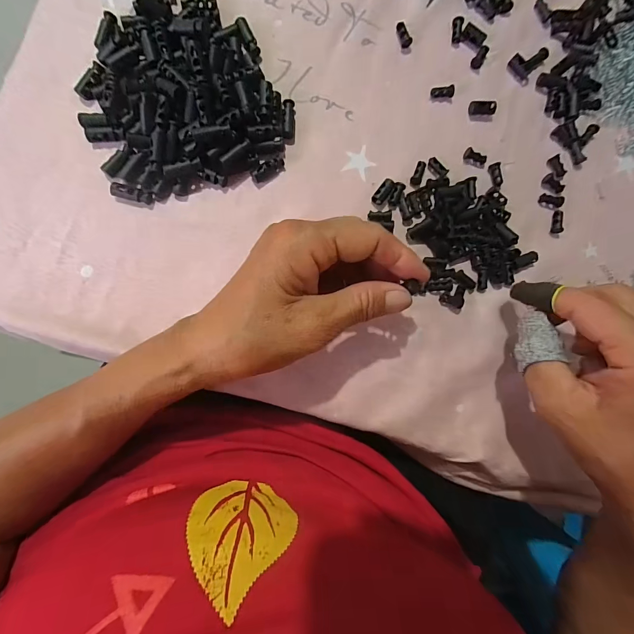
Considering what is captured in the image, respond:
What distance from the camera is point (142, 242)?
23.1 centimetres

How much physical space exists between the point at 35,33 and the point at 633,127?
0.445 m

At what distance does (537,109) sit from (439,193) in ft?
0.366

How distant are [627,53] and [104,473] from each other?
49.9 cm

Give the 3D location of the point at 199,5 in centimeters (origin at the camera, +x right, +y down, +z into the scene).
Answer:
(-8.1, -21.6, 23.5)

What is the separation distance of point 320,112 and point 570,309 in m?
0.212

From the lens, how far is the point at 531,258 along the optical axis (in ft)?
0.828

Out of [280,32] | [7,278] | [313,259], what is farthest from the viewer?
[280,32]

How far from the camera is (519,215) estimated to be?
25.8cm

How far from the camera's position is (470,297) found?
0.254 metres

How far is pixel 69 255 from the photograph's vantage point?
0.739 ft

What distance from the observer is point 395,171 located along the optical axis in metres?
0.250

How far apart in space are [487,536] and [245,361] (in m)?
0.622

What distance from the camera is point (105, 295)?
8.89 inches

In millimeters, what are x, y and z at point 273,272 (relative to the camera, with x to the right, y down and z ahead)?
(-21, -21, 165)

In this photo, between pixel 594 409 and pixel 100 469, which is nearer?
pixel 594 409

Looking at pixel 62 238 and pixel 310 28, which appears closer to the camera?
pixel 62 238

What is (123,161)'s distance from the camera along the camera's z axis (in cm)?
22.7

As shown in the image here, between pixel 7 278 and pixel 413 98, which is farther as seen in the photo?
pixel 413 98

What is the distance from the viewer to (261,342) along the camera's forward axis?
0.166m

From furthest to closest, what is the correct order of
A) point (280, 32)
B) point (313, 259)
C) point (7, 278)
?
1. point (280, 32)
2. point (7, 278)
3. point (313, 259)

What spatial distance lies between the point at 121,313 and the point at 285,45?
0.736 feet

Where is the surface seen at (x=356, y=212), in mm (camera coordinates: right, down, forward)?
(28, -75, 245)
